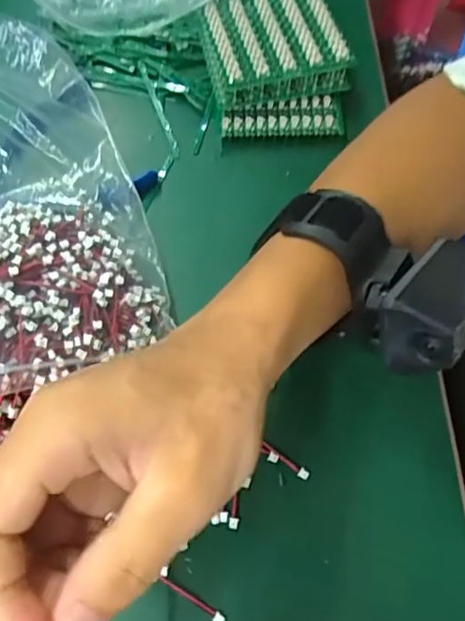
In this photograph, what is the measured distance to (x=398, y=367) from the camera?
0.231 metres

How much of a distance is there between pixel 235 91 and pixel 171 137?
52 millimetres

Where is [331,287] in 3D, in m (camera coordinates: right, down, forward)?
(0.040, -0.009, 0.235)

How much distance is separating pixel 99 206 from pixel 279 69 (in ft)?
0.488

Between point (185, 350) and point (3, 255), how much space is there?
13.7 centimetres

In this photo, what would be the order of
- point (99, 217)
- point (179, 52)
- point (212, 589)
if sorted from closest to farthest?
point (212, 589)
point (99, 217)
point (179, 52)

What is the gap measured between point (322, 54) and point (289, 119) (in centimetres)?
4.7

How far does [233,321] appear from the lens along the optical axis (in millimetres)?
213

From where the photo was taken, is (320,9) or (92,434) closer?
(92,434)

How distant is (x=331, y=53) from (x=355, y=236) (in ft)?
0.646

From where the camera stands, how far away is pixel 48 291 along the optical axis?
0.284m

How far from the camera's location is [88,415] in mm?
172

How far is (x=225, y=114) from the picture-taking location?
0.377 meters

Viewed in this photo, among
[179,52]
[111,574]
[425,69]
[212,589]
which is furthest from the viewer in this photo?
[425,69]

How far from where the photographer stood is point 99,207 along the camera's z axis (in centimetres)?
34.1

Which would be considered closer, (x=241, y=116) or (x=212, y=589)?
(x=212, y=589)

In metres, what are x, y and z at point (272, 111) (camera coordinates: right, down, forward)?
(0.027, -0.133, 0.382)

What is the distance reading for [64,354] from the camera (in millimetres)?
279

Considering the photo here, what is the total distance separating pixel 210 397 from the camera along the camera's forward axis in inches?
7.39

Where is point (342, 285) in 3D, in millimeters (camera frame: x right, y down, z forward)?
(45, -10, 240)

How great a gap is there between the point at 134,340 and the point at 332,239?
0.404 ft

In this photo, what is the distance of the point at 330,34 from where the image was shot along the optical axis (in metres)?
0.383

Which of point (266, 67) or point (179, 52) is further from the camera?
point (179, 52)
